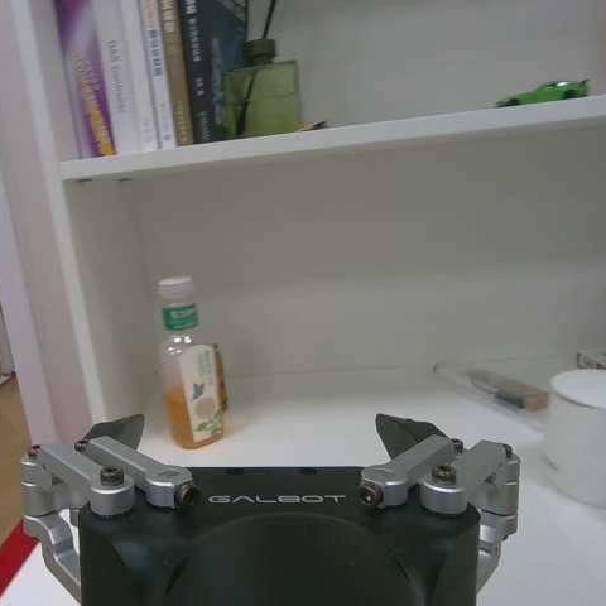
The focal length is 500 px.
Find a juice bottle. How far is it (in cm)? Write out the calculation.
Pixel: (192, 381)
Endpoints: (177, 276), (201, 446)
Span in pixels = sqrt((201 - 177)^2 + (446 - 276)^2) = 172 px
Actual span: about 20.5 cm
Depth = focal length * actual span / span in pixels = 500 * 20.5 / 172 = 59.6 cm
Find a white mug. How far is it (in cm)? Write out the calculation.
Pixel: (591, 429)
Endpoints: (590, 370), (590, 503)
Span in pixels = 503 - 370 = 133 px
Actual span: about 11.8 cm
Depth = focal length * actual span / span in pixels = 500 * 11.8 / 133 = 44.4 cm
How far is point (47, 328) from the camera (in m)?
0.840
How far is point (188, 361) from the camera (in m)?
0.571
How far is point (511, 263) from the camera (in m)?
0.717
